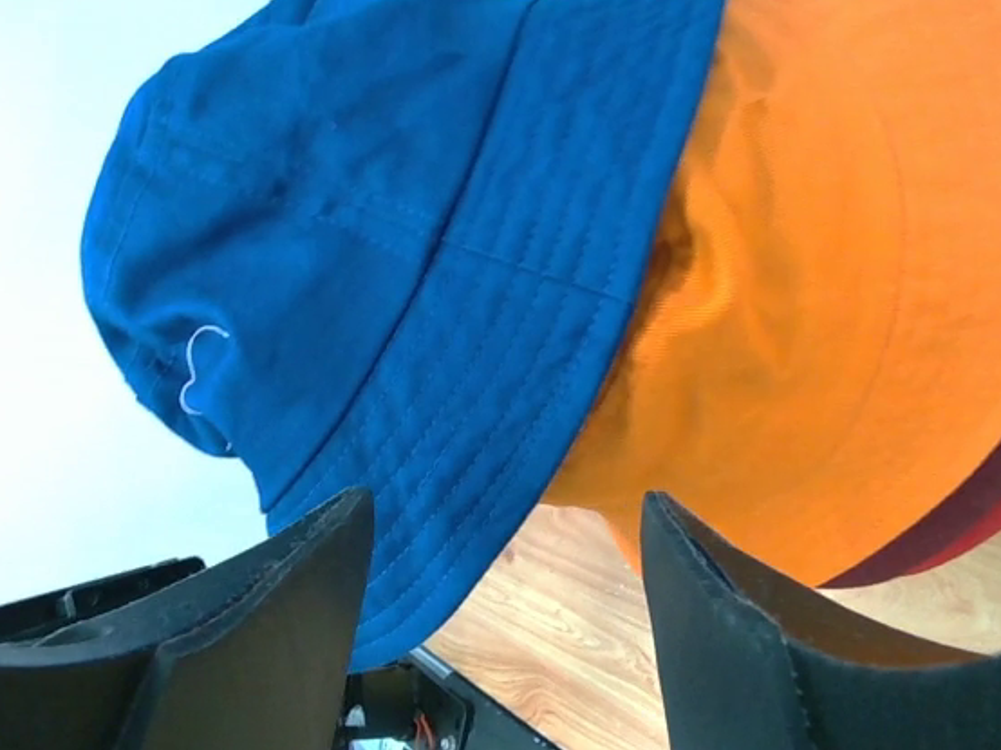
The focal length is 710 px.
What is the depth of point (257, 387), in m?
0.174
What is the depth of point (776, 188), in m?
0.164
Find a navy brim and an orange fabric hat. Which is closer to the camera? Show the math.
Navy brim: pixel (510, 335), depth ≈ 15.7 cm
Orange fabric hat: pixel (862, 286), depth ≈ 18.1 cm
Comparison: 15.7 < 18.1
Closer to the camera: navy brim
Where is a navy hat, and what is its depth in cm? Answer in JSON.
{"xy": [373, 217], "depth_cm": 16.3}
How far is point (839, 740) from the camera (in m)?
0.055
